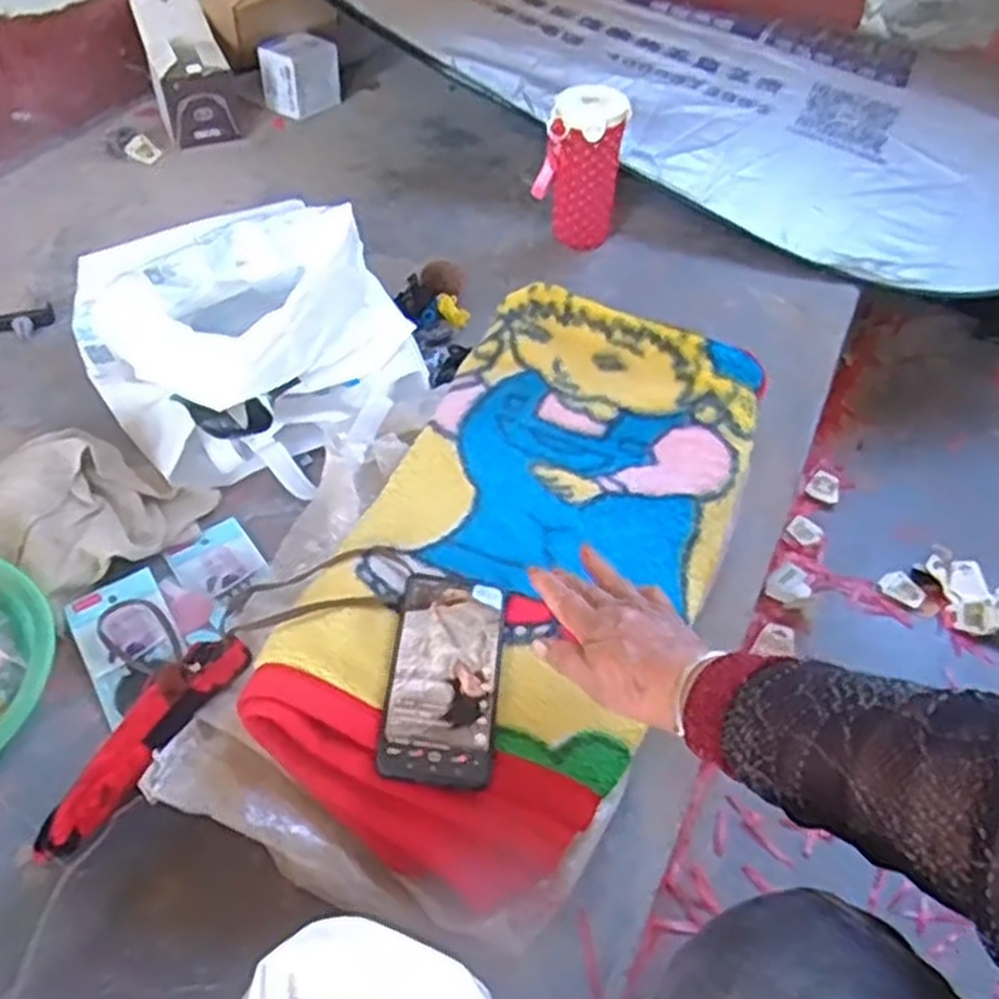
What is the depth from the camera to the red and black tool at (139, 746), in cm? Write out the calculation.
Edge pixels: (233, 636), (35, 858)
Physical size parallel to the image plane ≈ 20.1 cm
Size in the image = sqrt((233 - 35)^2 + (858 - 636)^2) = 297 px
Focal length ≈ 900 px
Depth = focal length * physical size / size in the image = 900 * 20.1 / 297 = 60.9 cm
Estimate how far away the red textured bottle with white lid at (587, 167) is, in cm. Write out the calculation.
Edge pixels: (595, 84), (568, 247)
Physical size parallel to the image plane ≈ 21.7 cm
Size in the image = sqrt((595 - 568)^2 + (247 - 84)^2) = 165 px
Depth = focal length * physical size / size in the image = 900 * 21.7 / 165 = 118.4 cm
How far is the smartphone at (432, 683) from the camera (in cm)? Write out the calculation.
Edge pixels: (463, 583), (429, 785)
Physical size parallel to the image plane ≈ 14.7 cm
Size in the image = sqrt((463 - 429)^2 + (785 - 583)^2) = 205 px
Depth = focal length * physical size / size in the image = 900 * 14.7 / 205 = 64.5 cm
